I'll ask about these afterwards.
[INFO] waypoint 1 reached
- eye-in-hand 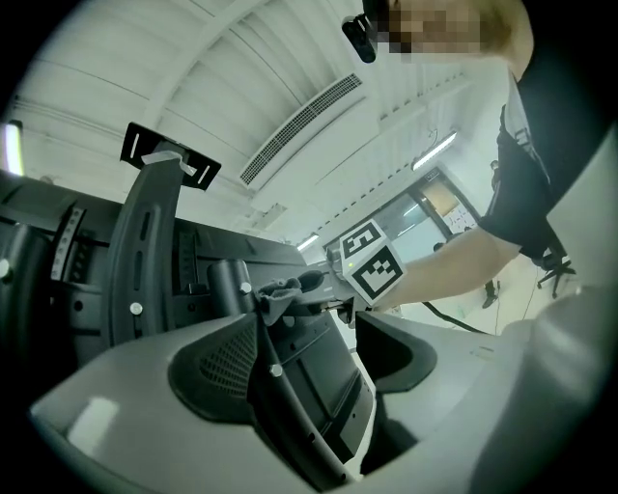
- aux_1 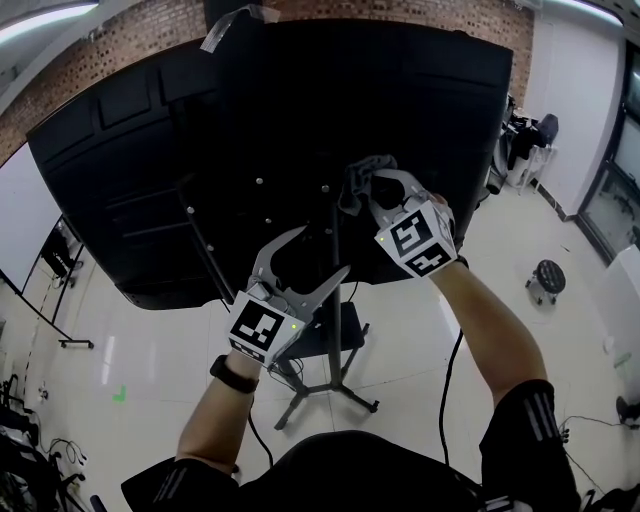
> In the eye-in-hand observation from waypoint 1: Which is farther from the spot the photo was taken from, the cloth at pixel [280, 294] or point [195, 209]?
Point [195, 209]
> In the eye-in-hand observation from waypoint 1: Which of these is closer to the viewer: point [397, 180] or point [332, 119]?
Point [332, 119]
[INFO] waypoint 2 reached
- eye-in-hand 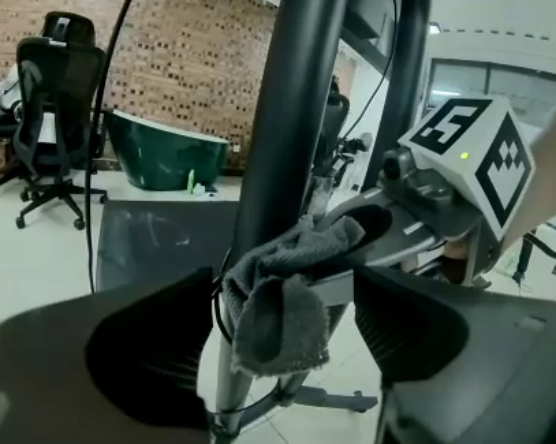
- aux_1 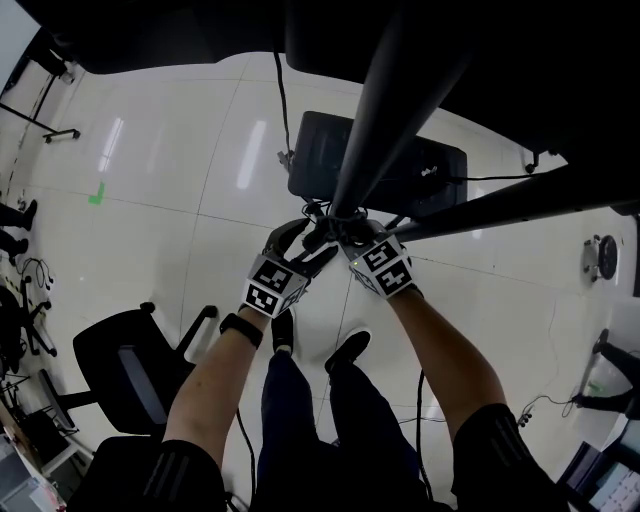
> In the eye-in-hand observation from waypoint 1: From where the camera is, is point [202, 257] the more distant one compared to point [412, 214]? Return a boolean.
False
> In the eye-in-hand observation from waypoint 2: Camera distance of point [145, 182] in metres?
1.68 m
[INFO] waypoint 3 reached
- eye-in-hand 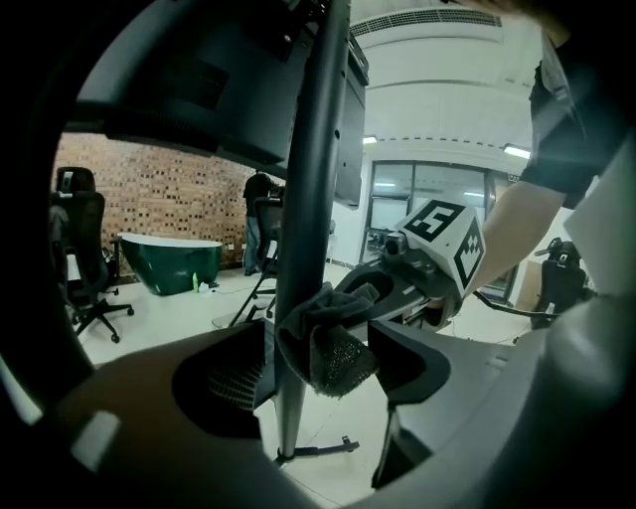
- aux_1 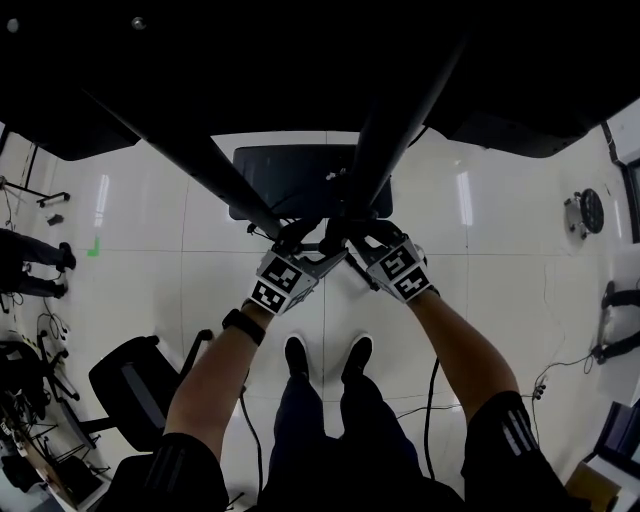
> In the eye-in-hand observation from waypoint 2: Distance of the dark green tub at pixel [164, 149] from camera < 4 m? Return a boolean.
True
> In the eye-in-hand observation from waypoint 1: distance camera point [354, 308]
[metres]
0.17 m
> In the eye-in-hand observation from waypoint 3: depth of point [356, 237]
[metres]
3.52 m
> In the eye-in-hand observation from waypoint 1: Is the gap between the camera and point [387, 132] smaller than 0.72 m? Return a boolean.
False
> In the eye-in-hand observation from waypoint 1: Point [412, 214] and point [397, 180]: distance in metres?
0.88 m
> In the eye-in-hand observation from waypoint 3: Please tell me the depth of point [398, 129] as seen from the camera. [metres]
2.18 m
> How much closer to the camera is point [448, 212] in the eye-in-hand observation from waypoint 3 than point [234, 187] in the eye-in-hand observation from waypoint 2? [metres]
2.25 m
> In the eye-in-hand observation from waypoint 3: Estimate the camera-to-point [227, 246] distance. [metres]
2.30 m
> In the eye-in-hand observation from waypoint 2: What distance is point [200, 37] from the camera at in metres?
1.61 m
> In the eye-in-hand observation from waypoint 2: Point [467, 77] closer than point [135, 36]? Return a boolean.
False
